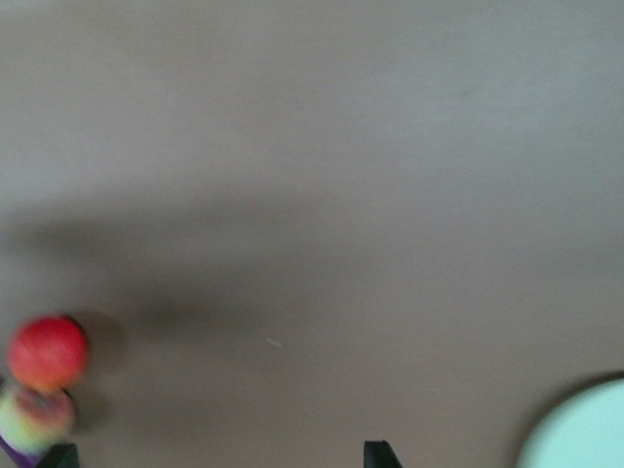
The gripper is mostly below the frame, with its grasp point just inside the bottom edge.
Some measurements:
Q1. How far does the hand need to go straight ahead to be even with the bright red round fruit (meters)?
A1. Still 0.345 m.

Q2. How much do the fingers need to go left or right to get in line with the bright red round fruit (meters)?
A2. I'd say 0.207 m left.

